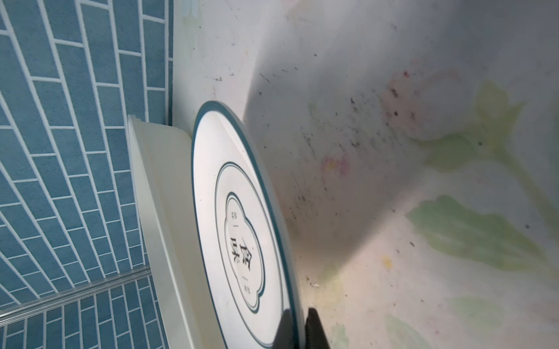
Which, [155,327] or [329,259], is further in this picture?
[155,327]

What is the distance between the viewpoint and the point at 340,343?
17.5 cm

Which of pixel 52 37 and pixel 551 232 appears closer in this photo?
pixel 551 232

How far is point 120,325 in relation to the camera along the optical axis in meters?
0.79

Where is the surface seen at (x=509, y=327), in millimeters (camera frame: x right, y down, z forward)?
(102, 63, 86)

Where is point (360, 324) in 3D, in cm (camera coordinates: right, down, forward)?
(6.1, 10.6, 15.6)

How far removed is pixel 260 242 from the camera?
133mm

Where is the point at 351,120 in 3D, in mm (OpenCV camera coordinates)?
(48, -33, 146)

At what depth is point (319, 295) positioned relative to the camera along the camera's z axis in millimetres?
191

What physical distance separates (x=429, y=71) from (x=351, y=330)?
0.563ft

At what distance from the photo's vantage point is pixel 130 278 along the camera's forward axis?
2.927ft

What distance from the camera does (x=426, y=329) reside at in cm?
11.6

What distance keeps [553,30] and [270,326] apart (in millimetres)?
175

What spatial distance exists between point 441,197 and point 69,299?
1127mm

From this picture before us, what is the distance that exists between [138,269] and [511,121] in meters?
1.12

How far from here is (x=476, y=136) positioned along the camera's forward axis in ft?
0.31

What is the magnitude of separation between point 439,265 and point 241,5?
27.2 centimetres

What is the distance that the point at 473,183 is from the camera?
3.74 inches

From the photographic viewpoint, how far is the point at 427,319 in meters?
0.12

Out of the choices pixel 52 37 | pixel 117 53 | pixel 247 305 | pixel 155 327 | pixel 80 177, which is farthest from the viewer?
pixel 155 327

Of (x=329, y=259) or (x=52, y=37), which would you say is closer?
(x=329, y=259)

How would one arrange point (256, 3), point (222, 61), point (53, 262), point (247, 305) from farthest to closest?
point (53, 262)
point (222, 61)
point (256, 3)
point (247, 305)

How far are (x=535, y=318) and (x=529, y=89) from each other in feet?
0.28
